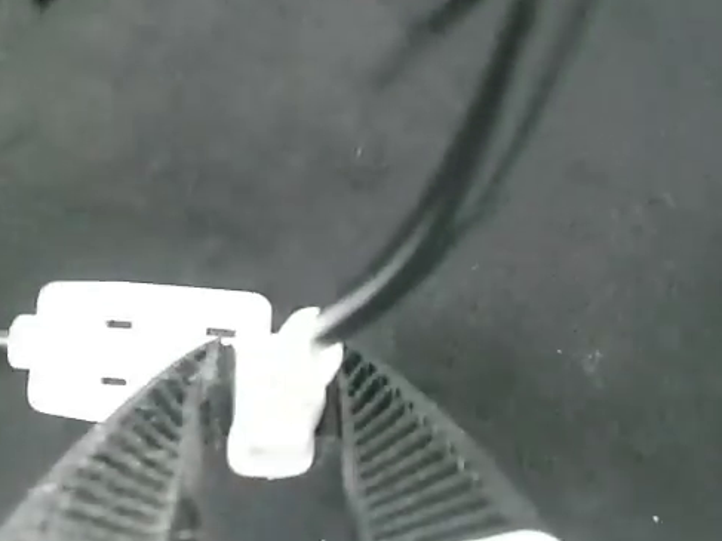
Q: Depth to the white outlet socket located at (134, 346), please. Report lengths in inches. Number only.
A: 5.7
Q: What's the camera depth reading for the small white plug located at (276, 403) in inches? Number only.
A: 4.7
Q: Could you work out the distance between the small white plug located at (276, 403) and the white outlet socket located at (134, 346) in inches? Number only.
A: 1.7
Q: How far is the surface at (214, 202) from me, looking through this camera in inches? Number only.
A: 6.3
